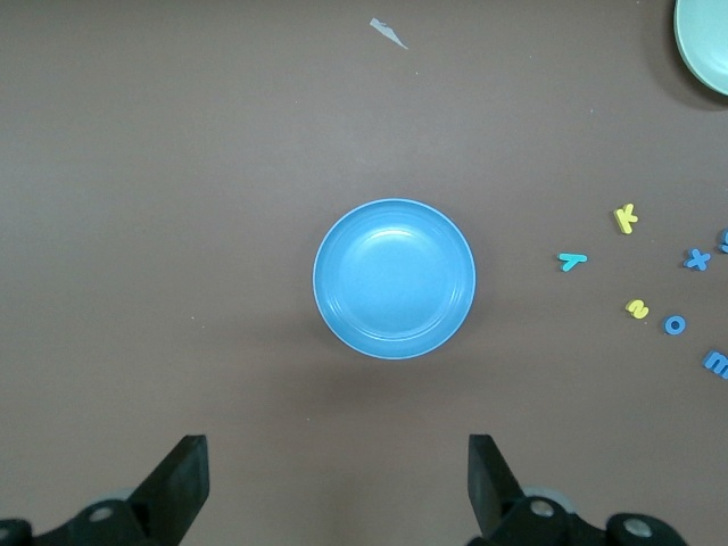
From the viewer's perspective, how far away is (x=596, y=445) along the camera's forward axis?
0.585 m

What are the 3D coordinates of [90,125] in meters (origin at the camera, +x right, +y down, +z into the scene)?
(-0.346, -0.190, 0.546)

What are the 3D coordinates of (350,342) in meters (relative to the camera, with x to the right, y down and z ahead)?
(-0.021, 0.081, 0.549)

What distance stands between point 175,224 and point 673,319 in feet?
2.121

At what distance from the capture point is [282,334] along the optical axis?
57.4 centimetres

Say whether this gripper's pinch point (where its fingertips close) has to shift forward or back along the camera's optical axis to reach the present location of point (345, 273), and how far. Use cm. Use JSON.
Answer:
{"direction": "forward", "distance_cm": 39.0}

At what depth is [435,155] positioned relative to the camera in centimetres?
54.3

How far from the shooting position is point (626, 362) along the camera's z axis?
570mm

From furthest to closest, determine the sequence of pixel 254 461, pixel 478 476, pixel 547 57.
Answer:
pixel 254 461 > pixel 547 57 > pixel 478 476

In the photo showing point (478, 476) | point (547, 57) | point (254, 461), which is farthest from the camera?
point (254, 461)

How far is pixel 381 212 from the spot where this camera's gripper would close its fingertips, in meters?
0.401

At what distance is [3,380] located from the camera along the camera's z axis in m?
0.590

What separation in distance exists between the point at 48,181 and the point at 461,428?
2.041 ft

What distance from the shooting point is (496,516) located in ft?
0.386

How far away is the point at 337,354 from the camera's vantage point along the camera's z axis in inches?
22.68

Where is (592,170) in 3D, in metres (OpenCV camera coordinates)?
(0.277, -0.133, 0.541)

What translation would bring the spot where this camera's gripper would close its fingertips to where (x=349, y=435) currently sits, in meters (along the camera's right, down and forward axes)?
(-0.013, 0.148, 0.425)

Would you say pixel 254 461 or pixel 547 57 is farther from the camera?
pixel 254 461

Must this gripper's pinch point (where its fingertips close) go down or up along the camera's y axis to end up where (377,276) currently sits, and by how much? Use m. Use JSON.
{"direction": "up", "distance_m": 0.064}

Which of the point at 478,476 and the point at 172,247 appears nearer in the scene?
the point at 478,476

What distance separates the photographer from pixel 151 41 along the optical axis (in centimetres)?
53.2

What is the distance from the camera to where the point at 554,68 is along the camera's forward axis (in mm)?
527

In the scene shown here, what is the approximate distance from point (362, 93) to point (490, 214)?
0.710 feet

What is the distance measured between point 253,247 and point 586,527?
19.95 inches

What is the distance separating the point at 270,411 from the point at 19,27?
1.855 feet

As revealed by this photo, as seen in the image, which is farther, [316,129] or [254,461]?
[254,461]

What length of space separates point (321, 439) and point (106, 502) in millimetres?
512
